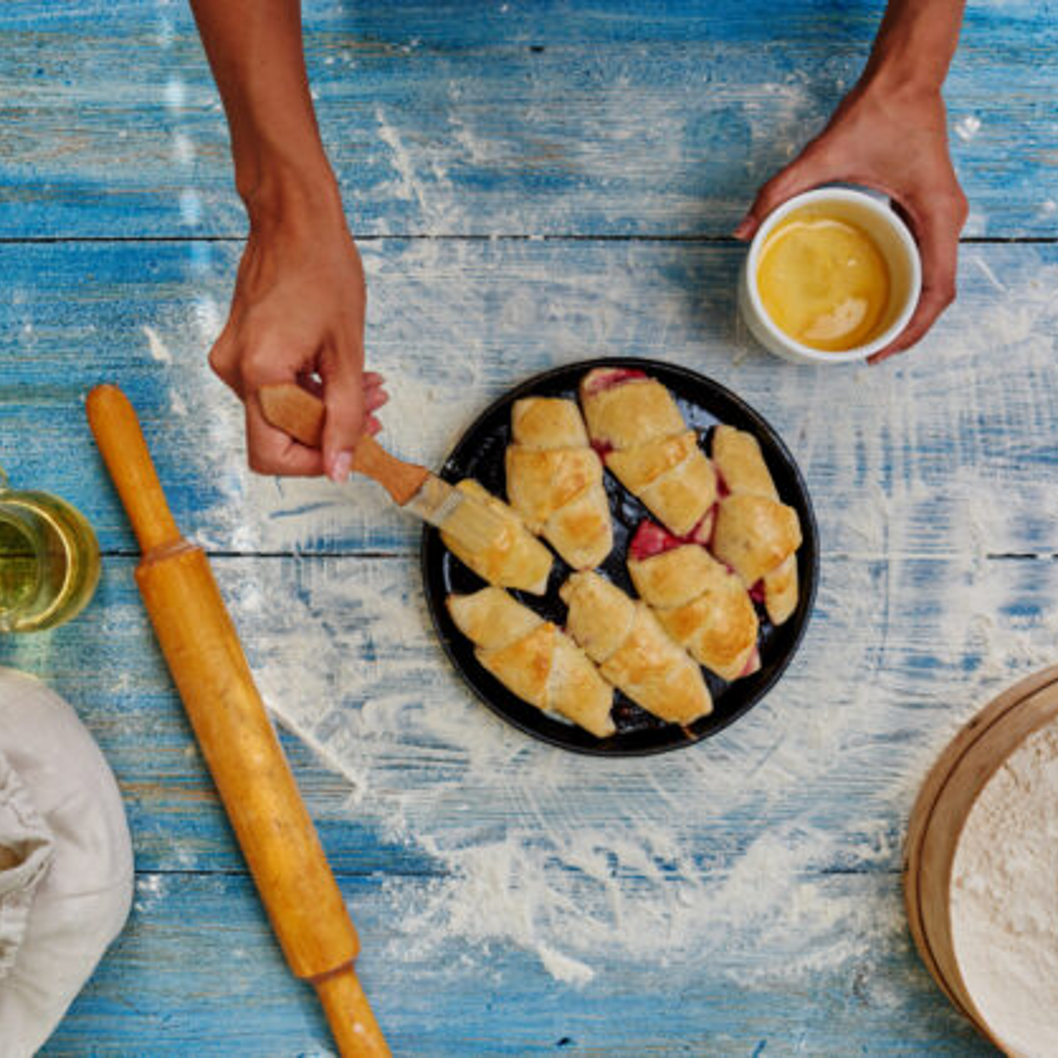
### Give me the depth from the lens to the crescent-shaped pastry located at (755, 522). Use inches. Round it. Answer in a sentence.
The estimated depth of the crescent-shaped pastry located at (755, 522) from the camera is 25 in.

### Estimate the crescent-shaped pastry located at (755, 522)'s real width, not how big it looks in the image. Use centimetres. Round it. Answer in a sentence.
The crescent-shaped pastry located at (755, 522) is approximately 5 cm in width.

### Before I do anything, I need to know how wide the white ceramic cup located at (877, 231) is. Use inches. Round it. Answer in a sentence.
Side to side, the width of the white ceramic cup located at (877, 231) is about 3 in.

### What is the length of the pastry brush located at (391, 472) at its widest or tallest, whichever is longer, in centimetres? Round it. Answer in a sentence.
From one end to the other, the pastry brush located at (391, 472) is roughly 14 cm.

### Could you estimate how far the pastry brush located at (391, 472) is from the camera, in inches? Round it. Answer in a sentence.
Relative to the camera, the pastry brush located at (391, 472) sits at a depth of 24 in.

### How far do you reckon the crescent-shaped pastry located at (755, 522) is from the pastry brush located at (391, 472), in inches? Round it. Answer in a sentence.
The direct distance between the crescent-shaped pastry located at (755, 522) and the pastry brush located at (391, 472) works out to 7 in.

